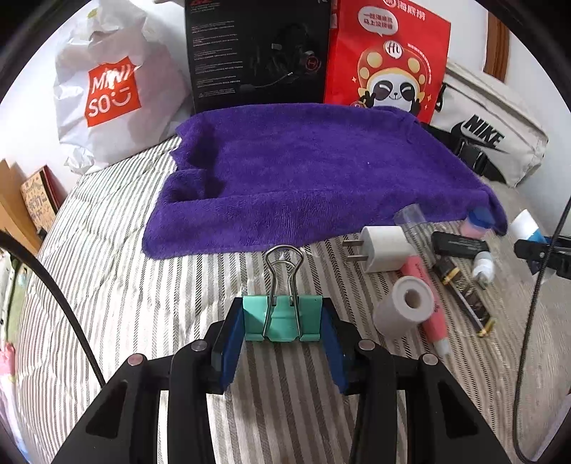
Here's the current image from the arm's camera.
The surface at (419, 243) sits 16 cm from the camera.
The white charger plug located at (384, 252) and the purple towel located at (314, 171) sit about 12 cm from each other.
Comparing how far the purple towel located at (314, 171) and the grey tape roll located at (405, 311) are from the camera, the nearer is the grey tape roll.
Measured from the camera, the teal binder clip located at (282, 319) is 11 cm away.
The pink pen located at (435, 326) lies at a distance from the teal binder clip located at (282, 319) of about 10 cm.
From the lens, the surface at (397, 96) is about 27 cm away.
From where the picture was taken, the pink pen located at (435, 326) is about 11 cm away.
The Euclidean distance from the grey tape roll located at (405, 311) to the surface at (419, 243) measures 9 cm.
